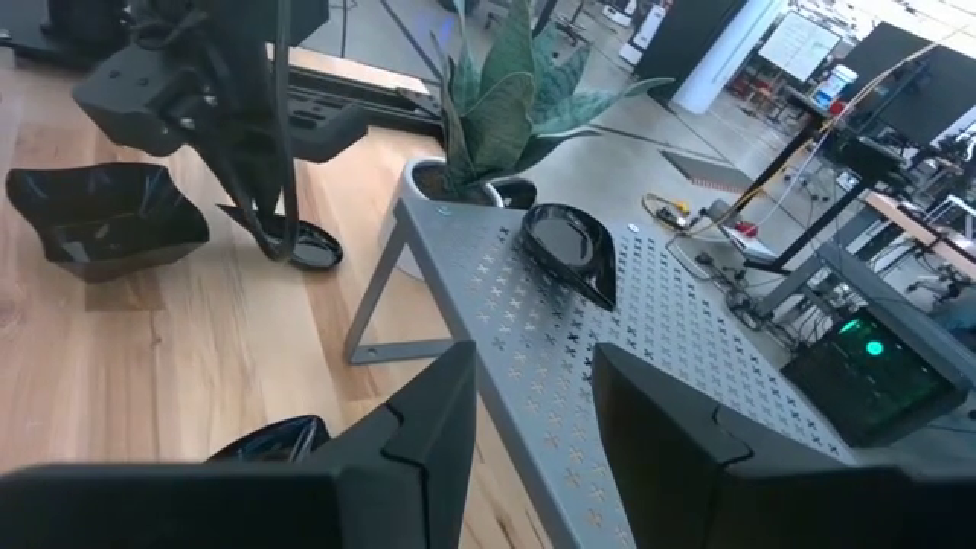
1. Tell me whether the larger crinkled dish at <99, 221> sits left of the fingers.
Yes
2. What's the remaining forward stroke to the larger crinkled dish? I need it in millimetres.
220 mm
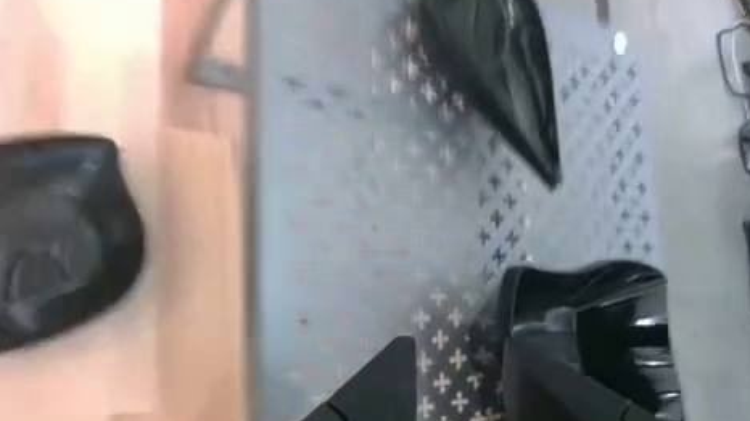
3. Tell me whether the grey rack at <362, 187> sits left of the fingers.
Yes
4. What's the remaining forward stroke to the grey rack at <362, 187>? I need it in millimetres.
83 mm
